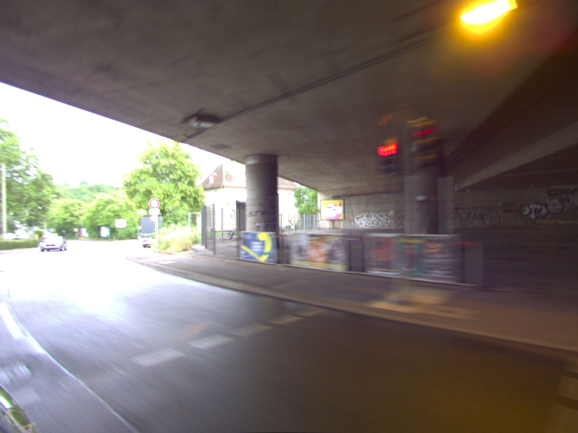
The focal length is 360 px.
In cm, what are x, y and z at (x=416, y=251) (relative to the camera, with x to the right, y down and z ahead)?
(262, 71, 747)

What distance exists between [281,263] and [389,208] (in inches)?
1460

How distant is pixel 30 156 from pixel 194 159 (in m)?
20.3

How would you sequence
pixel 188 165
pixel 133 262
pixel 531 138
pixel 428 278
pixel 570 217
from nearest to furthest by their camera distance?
pixel 428 278 < pixel 133 262 < pixel 531 138 < pixel 570 217 < pixel 188 165

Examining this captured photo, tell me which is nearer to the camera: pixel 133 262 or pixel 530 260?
pixel 530 260

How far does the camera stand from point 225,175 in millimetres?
55359

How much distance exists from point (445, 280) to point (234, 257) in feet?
28.4

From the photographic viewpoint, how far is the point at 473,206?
40.6 metres

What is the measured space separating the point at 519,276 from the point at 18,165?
55.1 m

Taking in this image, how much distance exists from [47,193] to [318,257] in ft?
167

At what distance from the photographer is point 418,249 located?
24.3 ft

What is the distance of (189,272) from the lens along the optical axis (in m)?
10.7

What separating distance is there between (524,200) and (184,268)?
38442mm

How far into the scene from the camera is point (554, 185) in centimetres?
3733

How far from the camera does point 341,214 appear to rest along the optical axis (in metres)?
49.9

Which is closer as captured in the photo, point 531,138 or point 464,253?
point 464,253

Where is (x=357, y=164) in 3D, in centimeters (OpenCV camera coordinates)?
(396, -293, 2084)

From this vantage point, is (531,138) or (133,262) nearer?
(133,262)

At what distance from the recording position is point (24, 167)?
150 feet

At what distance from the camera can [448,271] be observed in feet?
23.0

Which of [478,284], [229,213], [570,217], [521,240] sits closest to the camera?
[478,284]

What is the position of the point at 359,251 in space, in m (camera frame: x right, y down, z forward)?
(1.65, 0.79, 8.43)

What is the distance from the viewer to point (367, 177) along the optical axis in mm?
28046
